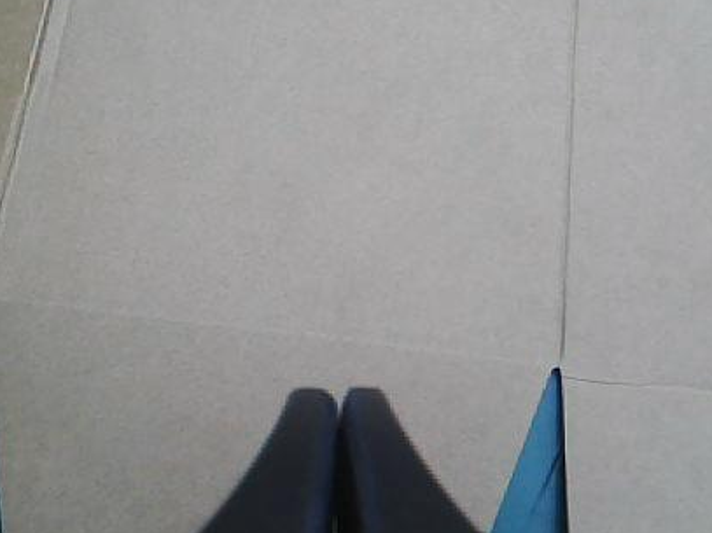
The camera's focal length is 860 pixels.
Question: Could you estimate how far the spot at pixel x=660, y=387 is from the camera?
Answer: 274 mm or so.

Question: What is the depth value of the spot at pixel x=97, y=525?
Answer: The spot at pixel x=97, y=525 sits about 263 mm away.

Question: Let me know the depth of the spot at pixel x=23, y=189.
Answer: Around 290 mm.

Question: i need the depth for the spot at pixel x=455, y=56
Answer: Looks like 303 mm.

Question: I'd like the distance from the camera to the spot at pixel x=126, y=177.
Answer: About 291 mm.

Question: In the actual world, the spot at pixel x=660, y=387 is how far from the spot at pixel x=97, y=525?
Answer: Just about 176 mm.

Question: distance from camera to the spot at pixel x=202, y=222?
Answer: Estimated at 287 mm.

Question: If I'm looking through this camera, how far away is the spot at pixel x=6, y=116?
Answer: It's roughly 296 mm from the lens.

